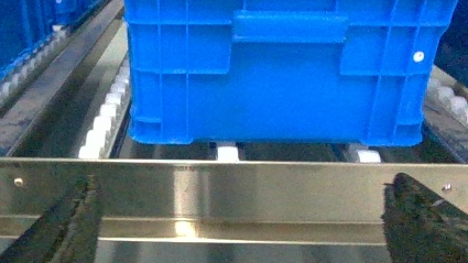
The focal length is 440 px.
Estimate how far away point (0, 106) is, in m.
0.609
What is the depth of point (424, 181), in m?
0.408
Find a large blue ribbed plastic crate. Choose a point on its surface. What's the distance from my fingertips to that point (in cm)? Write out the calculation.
Where the fingertips would meet: pixel (224, 209), depth: about 10.1 cm
Large blue ribbed plastic crate: pixel (283, 44), depth: about 41.8 cm
Ahead = object depth - fingertip depth = 41.8 - 10.1 = 31.7 cm
Right of the fingertips: about 8.4 cm
Down from the fingertips: about -8.5 cm
Straight-line distance = sqrt(ahead^2 + right^2 + down^2) = sqrt(31.7^2 + 8.4^2 + (-8.5)^2) = 33.9 cm
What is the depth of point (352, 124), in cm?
45.6
